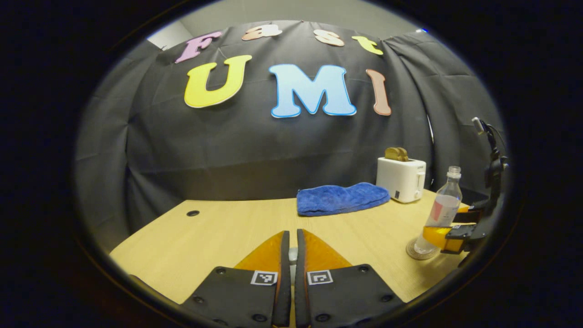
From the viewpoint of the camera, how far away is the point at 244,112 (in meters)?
0.541

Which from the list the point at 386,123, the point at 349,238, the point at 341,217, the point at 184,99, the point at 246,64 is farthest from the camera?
the point at 386,123

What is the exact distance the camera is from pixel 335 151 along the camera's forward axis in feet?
1.942

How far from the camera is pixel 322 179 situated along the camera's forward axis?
0.611m

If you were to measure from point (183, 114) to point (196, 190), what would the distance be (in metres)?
0.409

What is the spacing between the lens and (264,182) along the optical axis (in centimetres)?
59.4

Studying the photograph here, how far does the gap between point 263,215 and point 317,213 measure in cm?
18.2

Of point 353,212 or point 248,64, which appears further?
point 248,64

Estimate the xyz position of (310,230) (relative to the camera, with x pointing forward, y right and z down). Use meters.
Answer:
(0.361, 0.053, 0.193)

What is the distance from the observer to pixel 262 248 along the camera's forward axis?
0.097m

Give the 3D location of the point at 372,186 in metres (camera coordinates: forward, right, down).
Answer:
(0.552, 0.351, 0.089)

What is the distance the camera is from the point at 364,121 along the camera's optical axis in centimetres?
57.8

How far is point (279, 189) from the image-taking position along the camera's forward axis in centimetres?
60.7

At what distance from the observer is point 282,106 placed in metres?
0.547

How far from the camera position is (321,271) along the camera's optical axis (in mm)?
63

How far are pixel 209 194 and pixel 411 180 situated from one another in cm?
83.1

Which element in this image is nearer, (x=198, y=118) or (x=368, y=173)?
(x=198, y=118)

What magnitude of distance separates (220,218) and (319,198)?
1.215ft

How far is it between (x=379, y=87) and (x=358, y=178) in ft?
1.867

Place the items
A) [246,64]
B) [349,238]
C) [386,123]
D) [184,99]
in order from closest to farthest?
[349,238] → [184,99] → [246,64] → [386,123]

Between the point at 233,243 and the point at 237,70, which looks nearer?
the point at 233,243

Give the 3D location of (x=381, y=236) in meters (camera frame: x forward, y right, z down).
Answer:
(0.271, 0.224, 0.192)

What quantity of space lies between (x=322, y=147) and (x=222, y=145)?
41.8cm
